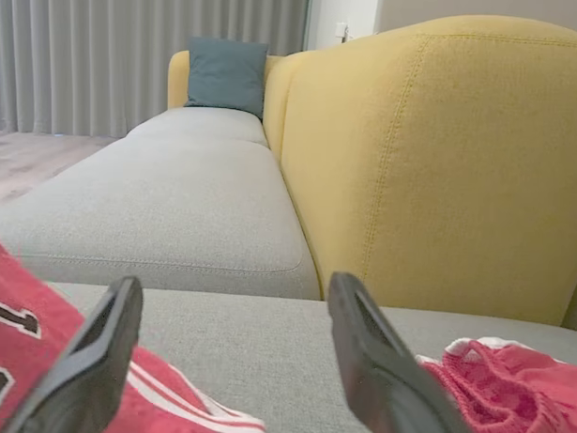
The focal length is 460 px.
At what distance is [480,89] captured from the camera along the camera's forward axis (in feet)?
1.79

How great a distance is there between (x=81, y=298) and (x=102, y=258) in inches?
8.20

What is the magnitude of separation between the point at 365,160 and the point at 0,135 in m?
3.60

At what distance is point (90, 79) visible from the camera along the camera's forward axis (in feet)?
11.54

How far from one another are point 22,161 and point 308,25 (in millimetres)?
2184

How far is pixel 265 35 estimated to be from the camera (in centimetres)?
359.8

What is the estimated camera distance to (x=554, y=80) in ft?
1.82

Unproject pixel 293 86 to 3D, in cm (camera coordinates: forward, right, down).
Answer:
(148.9, 0.9, -40.2)

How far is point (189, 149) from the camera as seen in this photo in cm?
127.3

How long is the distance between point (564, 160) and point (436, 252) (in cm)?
17.2

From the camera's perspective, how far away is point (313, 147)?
944mm

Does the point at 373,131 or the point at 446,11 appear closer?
the point at 373,131

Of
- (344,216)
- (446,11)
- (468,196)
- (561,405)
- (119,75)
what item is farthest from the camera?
(119,75)

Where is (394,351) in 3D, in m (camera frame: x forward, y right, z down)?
(0.083, 0.018, 0.024)

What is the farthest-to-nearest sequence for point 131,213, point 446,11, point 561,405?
point 446,11 > point 131,213 > point 561,405

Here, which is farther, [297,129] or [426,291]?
[297,129]

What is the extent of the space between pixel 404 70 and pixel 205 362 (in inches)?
16.19

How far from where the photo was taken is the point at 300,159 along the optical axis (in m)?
1.10

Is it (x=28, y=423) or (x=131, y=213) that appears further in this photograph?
(x=131, y=213)

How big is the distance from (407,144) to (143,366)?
1.333ft

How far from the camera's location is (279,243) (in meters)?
0.72

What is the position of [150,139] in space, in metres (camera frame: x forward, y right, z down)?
(1.439, -0.437, -0.244)

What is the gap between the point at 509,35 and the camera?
55.9 centimetres
